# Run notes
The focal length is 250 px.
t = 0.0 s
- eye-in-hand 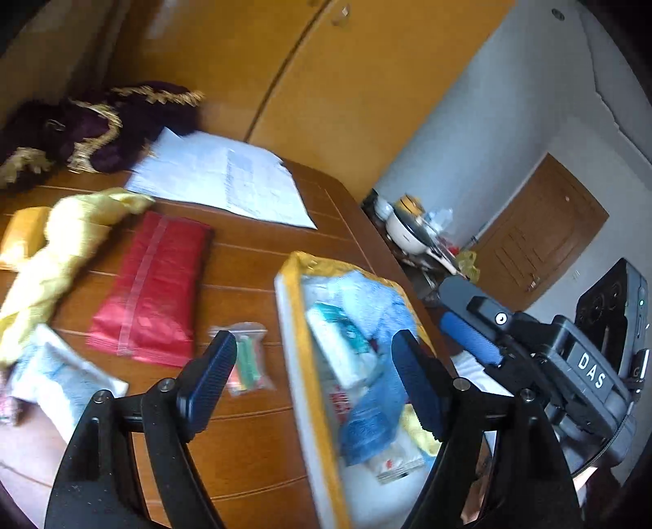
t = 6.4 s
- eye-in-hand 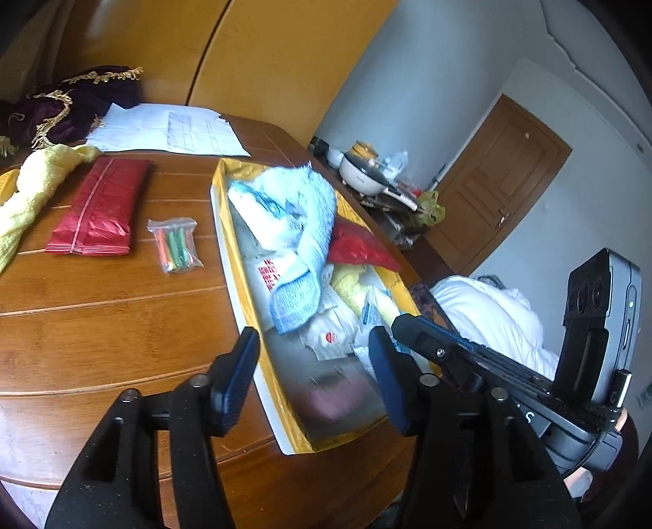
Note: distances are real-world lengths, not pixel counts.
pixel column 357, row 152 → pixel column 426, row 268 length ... 1369 millimeters
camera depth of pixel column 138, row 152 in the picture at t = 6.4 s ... 274 millimeters
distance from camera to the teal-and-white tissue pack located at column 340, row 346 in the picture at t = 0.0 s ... 190 millimeters
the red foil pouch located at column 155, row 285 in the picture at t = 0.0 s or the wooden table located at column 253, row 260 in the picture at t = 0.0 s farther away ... the wooden table
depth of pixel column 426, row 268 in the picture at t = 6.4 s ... 2242 millimeters
